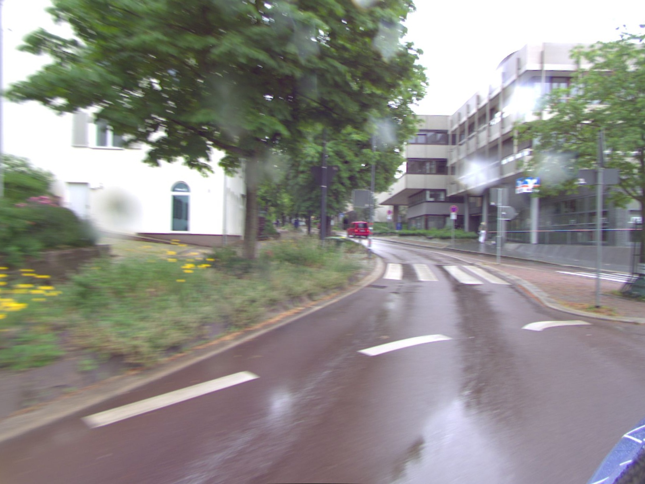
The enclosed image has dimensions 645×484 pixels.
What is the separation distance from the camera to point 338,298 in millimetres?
8528

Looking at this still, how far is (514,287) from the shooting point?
10513 millimetres

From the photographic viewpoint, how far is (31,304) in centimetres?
400

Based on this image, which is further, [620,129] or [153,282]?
[620,129]

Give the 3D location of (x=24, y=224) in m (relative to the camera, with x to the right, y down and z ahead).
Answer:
(-5.64, -0.33, 7.47)

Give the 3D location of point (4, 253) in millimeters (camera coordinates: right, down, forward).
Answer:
(-5565, 203, 6908)

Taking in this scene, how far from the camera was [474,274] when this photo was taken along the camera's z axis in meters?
13.5

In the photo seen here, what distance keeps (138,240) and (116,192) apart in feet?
9.97

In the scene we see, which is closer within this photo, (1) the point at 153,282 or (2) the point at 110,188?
(1) the point at 153,282

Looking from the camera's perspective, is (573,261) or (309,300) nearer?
(309,300)

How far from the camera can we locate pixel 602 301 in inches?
315

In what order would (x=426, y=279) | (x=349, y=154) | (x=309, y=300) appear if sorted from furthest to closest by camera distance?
1. (x=349, y=154)
2. (x=426, y=279)
3. (x=309, y=300)

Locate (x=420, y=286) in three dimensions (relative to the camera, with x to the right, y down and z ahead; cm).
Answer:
(252, 112, 1040)

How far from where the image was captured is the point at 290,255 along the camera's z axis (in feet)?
33.2

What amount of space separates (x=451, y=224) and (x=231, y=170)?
3155cm

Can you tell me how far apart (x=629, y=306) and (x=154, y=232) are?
18.0m

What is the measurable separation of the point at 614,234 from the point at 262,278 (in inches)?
989

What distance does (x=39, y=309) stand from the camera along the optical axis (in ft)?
14.1

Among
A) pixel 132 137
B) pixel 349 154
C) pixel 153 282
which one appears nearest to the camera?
pixel 153 282

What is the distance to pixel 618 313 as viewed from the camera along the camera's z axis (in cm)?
744

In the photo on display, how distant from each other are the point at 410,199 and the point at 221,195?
138 feet

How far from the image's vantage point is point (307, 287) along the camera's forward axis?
7800 mm

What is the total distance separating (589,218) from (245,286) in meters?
27.3
